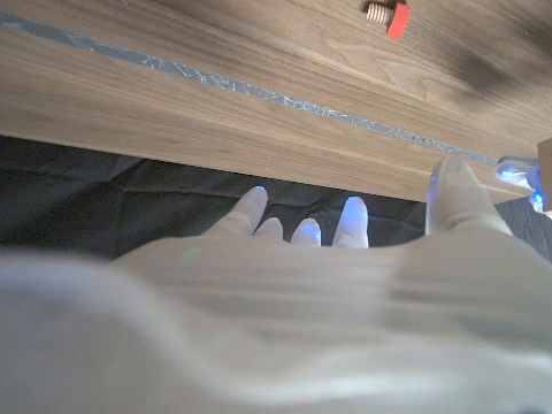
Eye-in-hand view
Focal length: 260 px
Taking depth into account, what's the distance between pixel 221,165 and pixel 32,253? Report lengths in centimeters. Number only.
Answer:
30.8
Quick one: pixel 221,165 or pixel 31,24, which is farther out from the camera?
Answer:
pixel 221,165
Estimate how far pixel 31,24 lies from pixel 251,79 in the physical scene. Report lengths in centimeters. Number only.
Answer:
19.3
Could you tell me how far apart pixel 489,110 and pixel 17,220 really are? Report lengths in centimeters. Number only.
Answer:
72.1
Is pixel 17,220 further away from the camera than pixel 251,79? Answer yes or no.
Answer:
Yes.
What's the distance to pixel 290,227 from the camera position? Report lengths in centimeters. Number only.
Answer:
59.6
Which has the lower depth value, pixel 489,110 or pixel 32,253?
Answer:
pixel 489,110
